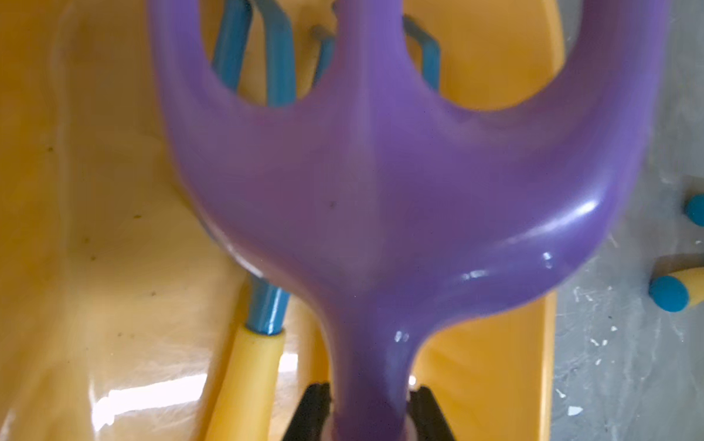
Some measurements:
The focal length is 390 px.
Query: Distance from point (x=690, y=286) to point (x=518, y=425) (inches)?
Result: 9.4 inches.
Query: Please report the distance between the lens and point (x=502, y=27). Answer in inches.
Result: 5.2 inches.
Query: What's the camera depth reading for point (x=662, y=337) (inches)?
Result: 12.9 inches.
Query: Does point (x=690, y=286) lie farther from the camera than point (x=185, y=248)? Return a boolean.
Result: True
Query: Which is the more faraway one, point (x=518, y=425) or point (x=95, y=141)?
Result: Point (x=518, y=425).
Query: Please report the distance between the lens and point (x=175, y=238). Answer in inches.
Result: 5.5 inches.
Query: Distance between point (x=185, y=248) and point (x=502, y=27) please
Answer in inches.
Result: 5.3 inches.
Query: distance point (x=662, y=337) and point (x=175, y=238)
Answer in inches.
Result: 14.9 inches.
